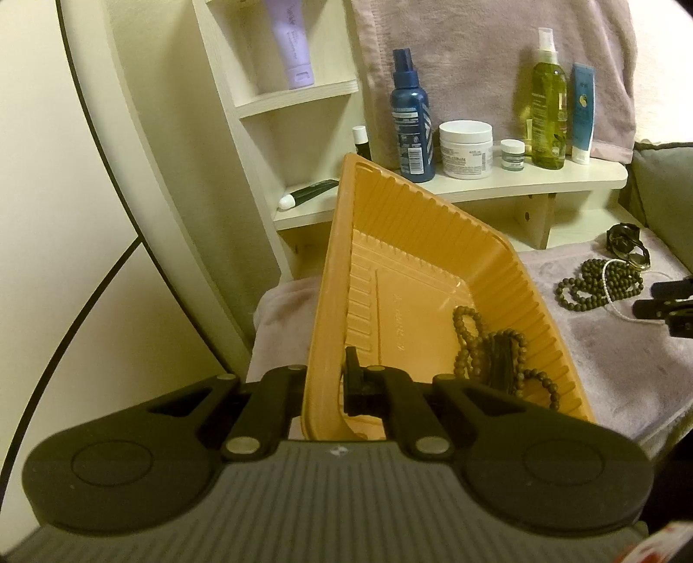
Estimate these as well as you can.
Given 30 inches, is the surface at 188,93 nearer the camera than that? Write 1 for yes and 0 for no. 1
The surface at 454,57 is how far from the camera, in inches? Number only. 11.6
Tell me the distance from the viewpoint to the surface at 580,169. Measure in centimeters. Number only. 32.1
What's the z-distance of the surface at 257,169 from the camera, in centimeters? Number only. 32.1
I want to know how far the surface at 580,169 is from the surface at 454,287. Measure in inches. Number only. 9.8
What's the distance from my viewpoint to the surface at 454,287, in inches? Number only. 13.2
